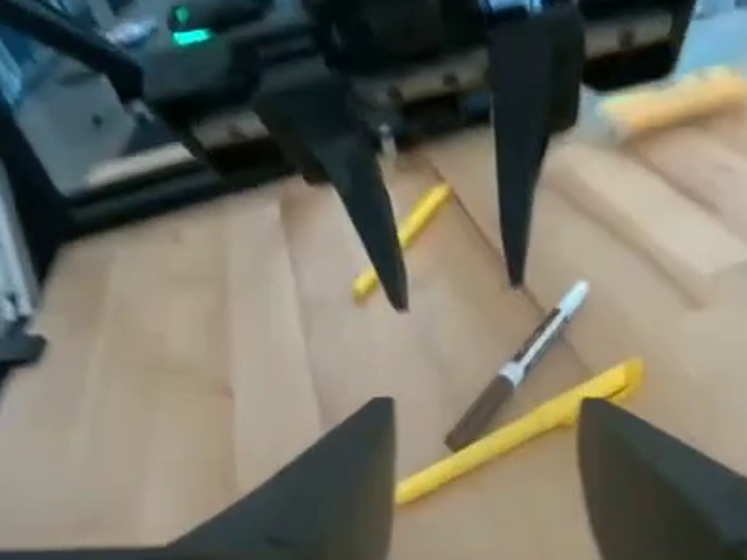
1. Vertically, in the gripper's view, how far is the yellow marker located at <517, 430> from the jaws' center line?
Down: 9.5 centimeters
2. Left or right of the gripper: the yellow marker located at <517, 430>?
Right
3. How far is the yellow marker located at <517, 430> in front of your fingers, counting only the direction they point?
Approx. 15.6 centimeters
